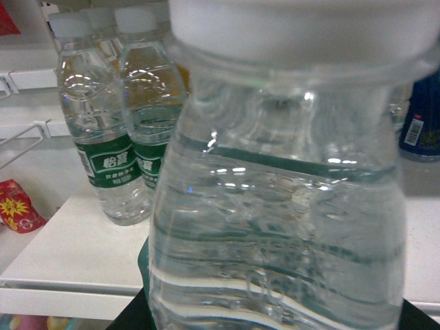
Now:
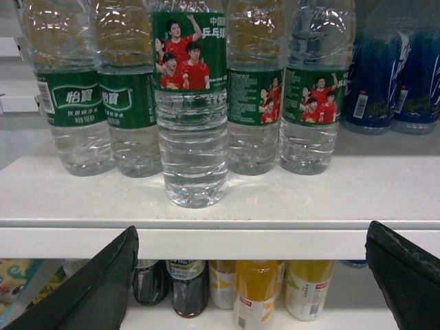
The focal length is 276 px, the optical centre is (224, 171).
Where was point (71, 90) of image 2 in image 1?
[108, 156]
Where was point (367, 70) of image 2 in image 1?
[424, 92]
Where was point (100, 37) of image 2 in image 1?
[130, 111]
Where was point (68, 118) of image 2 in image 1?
[107, 181]
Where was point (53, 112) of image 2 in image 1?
[93, 175]
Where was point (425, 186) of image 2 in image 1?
out of view
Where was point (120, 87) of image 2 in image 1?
[153, 156]
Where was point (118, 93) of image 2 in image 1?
[152, 161]
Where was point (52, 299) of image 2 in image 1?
on the gripper
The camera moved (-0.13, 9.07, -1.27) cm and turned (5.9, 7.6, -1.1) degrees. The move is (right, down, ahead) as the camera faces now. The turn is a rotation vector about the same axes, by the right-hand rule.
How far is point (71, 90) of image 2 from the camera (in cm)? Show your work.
Match in image 1: (108, 156)
Lens distortion: small
Without the rotation = (108, 156) rotated by (-5.9, -7.6, 1.1) degrees = (62, 182)
Shift in y = 182 − 90 = 92 px
Pixels from centre = 182 − 171 = 11 px
Depth = (focal length × move down − pixels from centre × move ahead) / shift = (276 × 9.07 − 11 × (-1.27)) / 92 = (2503.32 − (-13.97)) / 92 = 2517.29 / 92 = 27.4 cm
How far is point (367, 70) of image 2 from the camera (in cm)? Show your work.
Match in image 1: (424, 92)
Lens distortion: small
Without the rotation = (424, 92) rotated by (-5.9, -7.6, 1.1) degrees = (370, 130)
Shift in y = 130 − 70 = 60 px
Pixels from centre = 130 − 171 = -41 px
Depth = (focal length × move down − pixels from centre × move ahead) / shift = (276 × 9.07 − (-41) × (-1.27)) / 60 = (2503.32 − 52.07) / 60 = 2451.25 / 60 = 40.9 cm
